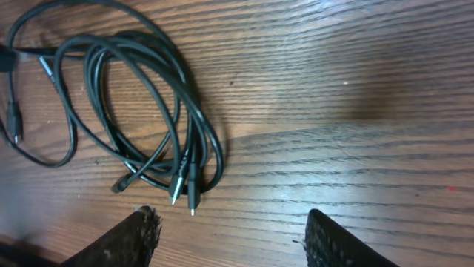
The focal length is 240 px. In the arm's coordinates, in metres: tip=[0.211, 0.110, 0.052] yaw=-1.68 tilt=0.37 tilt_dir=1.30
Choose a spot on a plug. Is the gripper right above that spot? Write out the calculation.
Plug: pixel (13, 113)
Where the gripper would land: (271, 154)
Error right in the image: about -0.261 m
Error up in the image: about -0.002 m
Image right, in the arm's axes = (cos(yaw), sin(yaw)) = (cos(-1.68), sin(-1.68)) = (-0.109, -0.994)
Image up, in the arm's axes = (-sin(yaw), cos(yaw)) = (0.994, -0.109)
Move = error right * image right + error up * image up = -0.261 * (-0.109, -0.994) + (-0.002) * (0.994, -0.109) = (0.026, 0.260) m
Goal = tip + move = (0.211, 0.110) + (0.026, 0.260) = (0.237, 0.370) m
Length of the move = sqrt(0.026^2 + 0.260^2) = 0.261 m
Lined up (within 0.02 m)? 0.261 >= 0.02, so no
